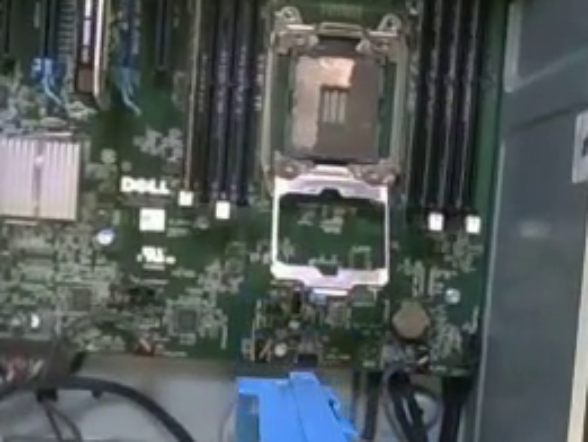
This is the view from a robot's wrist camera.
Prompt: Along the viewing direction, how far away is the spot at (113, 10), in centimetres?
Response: 43.5

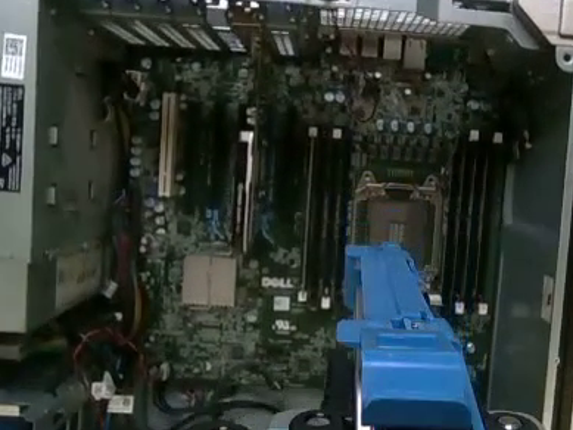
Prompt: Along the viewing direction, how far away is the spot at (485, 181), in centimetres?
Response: 48.5

